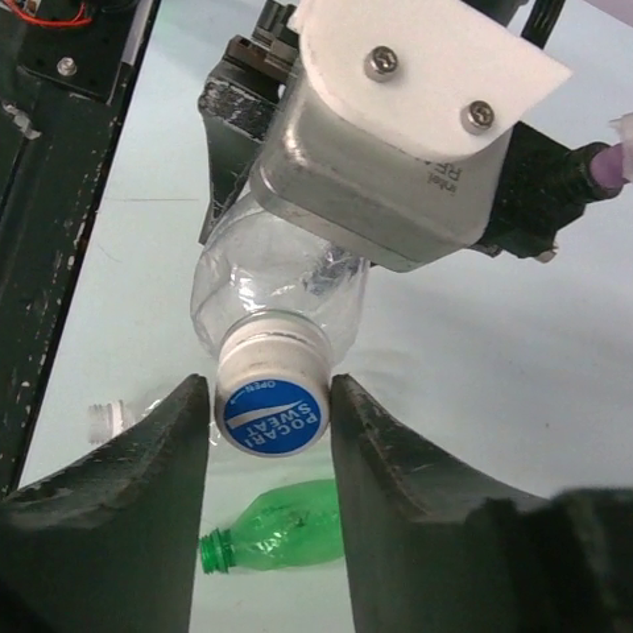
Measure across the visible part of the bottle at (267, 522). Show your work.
Real span ≈ 5.3 cm
Opposite edges: (264, 493), (274, 569)
Span in pixels = √((274 − 264)² + (569 − 493)²) = 77 px
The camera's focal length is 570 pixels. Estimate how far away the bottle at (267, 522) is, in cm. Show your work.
Distance = focal length × real span ÷ span in pixels = 570 × 5.3 ÷ 77 = 39.2 cm
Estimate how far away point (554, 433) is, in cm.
55.4
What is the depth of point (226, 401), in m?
0.14
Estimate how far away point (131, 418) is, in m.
0.42
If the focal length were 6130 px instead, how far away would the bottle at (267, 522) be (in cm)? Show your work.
Distance = focal length × real span ÷ span in pixels = 6130 × 5.3 ÷ 77 = 421.9 cm
